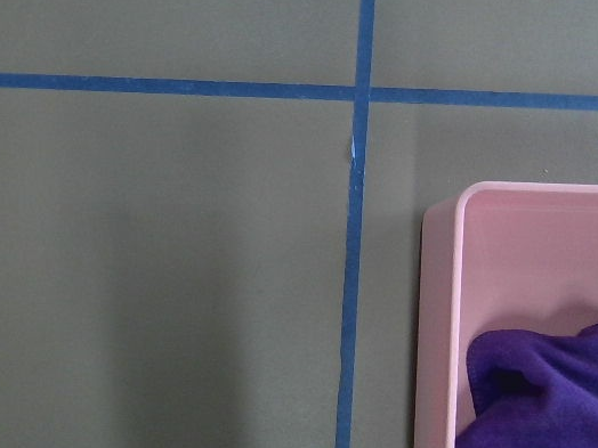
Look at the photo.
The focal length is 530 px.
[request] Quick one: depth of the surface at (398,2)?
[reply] 36.0 cm
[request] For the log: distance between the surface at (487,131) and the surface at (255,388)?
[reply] 23.7 cm
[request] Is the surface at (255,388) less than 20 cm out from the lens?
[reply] no
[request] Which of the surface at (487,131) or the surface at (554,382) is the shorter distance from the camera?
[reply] the surface at (554,382)
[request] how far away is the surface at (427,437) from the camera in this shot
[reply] 32.2 cm
